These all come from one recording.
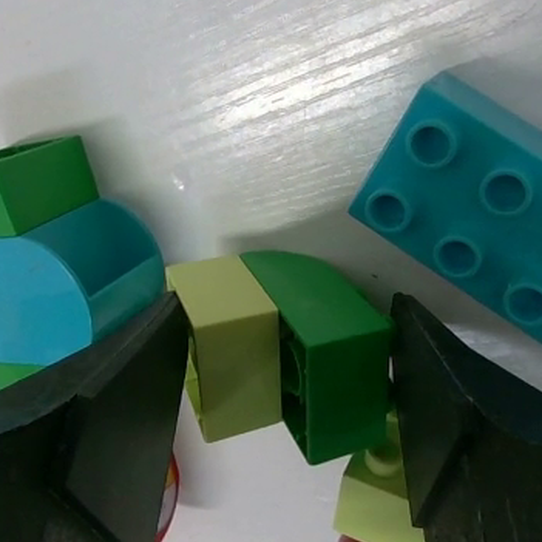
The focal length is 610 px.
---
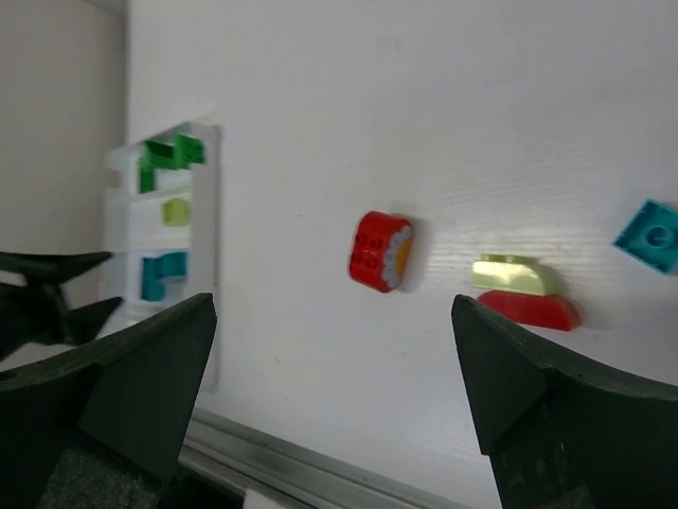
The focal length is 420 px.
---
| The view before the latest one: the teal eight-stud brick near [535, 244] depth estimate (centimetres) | 11.3 |
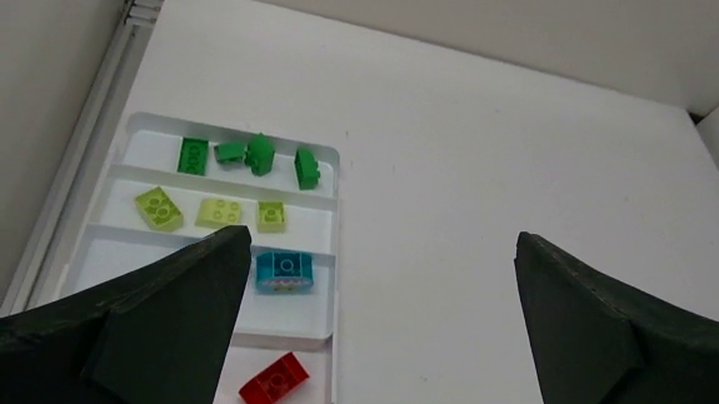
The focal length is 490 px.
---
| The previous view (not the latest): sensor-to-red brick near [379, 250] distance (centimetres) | 32.6 |
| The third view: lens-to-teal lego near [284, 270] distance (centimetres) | 53.1 |
